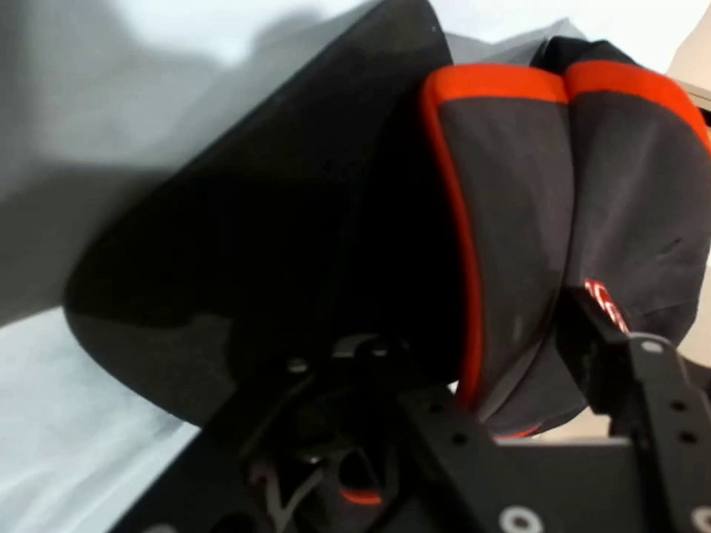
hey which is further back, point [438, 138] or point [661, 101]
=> Point [661, 101].
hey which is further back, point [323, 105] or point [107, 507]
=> Point [107, 507].
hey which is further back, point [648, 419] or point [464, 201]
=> Point [464, 201].
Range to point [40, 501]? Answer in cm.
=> Approximately 17 cm.
